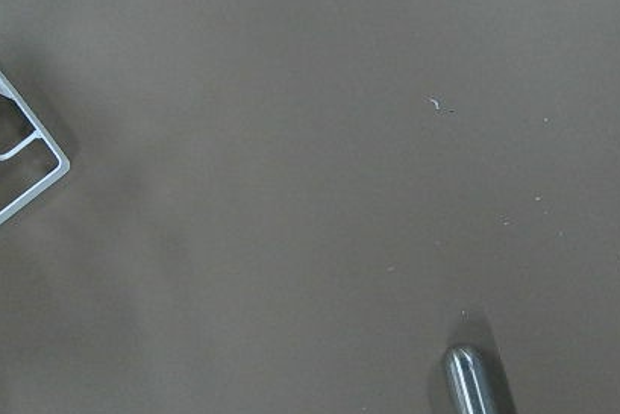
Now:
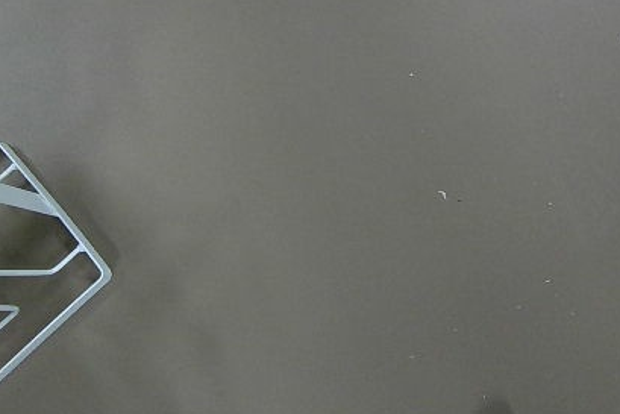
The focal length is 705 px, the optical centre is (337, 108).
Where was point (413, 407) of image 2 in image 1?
[388, 320]
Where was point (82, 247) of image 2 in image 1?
[39, 134]
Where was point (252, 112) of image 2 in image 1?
[234, 3]
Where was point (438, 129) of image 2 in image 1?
[434, 35]
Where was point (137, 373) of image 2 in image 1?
[93, 271]
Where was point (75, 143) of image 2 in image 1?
[34, 22]
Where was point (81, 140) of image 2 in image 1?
[41, 19]
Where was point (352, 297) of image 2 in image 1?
[331, 204]
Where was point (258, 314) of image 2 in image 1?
[229, 216]
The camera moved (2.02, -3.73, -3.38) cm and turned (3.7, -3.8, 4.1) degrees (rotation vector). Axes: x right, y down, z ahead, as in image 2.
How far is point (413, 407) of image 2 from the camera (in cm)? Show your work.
Same point in image 1: (388, 320)
Lens distortion: small
Without the rotation = (388, 320) rotated by (-3.7, 3.8, -4.1) degrees = (454, 367)
Disparity in x = 454 - 413 = 41 px
Pixels from centre = 454 - 337 = 117 px
Depth = (focal length · move right - pixels from centre · move ahead) / disparity = (705 · 2.02 - 117 · (-3.38)) / 41 = (1424.1 - (-395.46)) / 41 = 1819.56 / 41 = 44.4 cm
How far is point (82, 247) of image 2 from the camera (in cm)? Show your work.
Same point in image 1: (39, 134)
Lens distortion: small
Without the rotation = (39, 134) rotated by (-3.7, 3.8, -4.1) degrees = (95, 198)
Disparity in y = 198 - 247 = -49 px
Pixels from centre = 198 - 108 = 90 px
Depth = (focal length · move down - pixels from centre · move ahead) / disparity = (705 · (-3.73) - 90 · (-3.38)) / (-49) = (-2629.65 - (-304.2)) / (-49) = -2325.45 / (-49) = 47.5 cm
